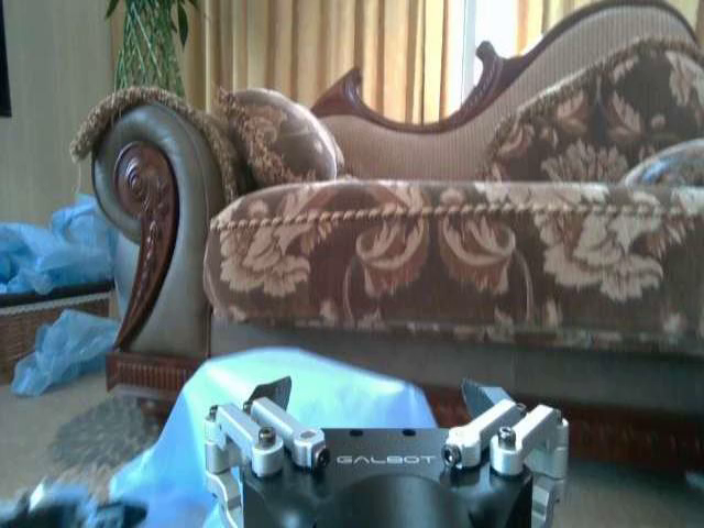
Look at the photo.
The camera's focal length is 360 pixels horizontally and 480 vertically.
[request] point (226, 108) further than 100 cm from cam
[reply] Nope.
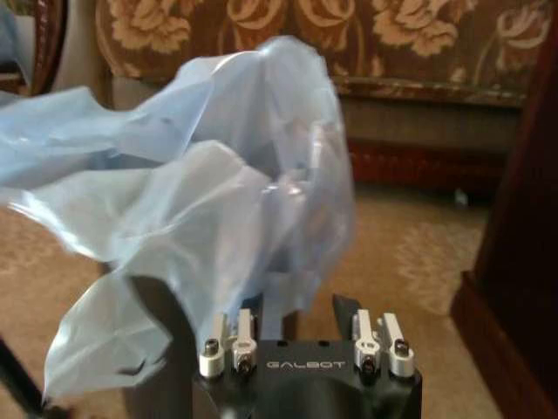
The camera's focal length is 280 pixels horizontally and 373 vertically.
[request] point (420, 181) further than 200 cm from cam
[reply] Nope.
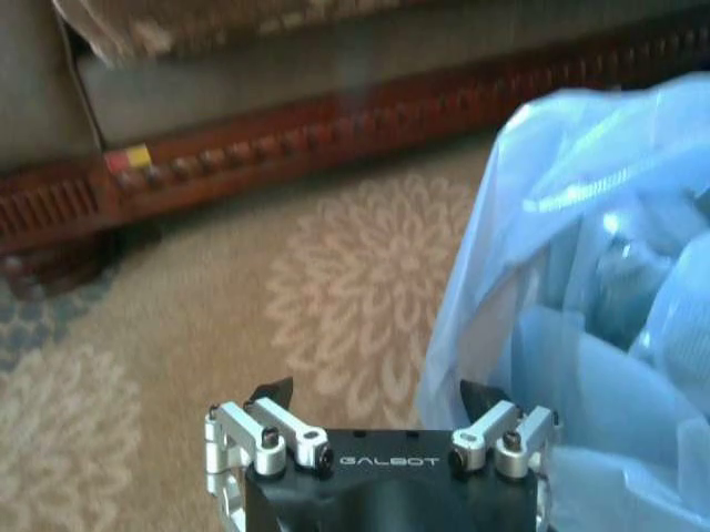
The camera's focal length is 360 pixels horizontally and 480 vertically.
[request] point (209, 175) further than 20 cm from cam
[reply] Yep.
